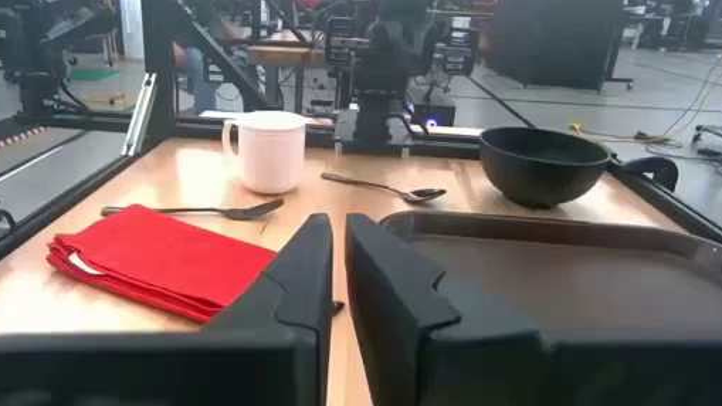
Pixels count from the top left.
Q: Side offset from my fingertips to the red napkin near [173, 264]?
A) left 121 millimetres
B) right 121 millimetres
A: A)
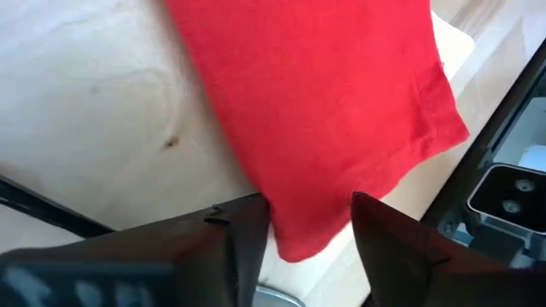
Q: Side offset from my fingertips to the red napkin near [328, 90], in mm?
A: right 9 millimetres
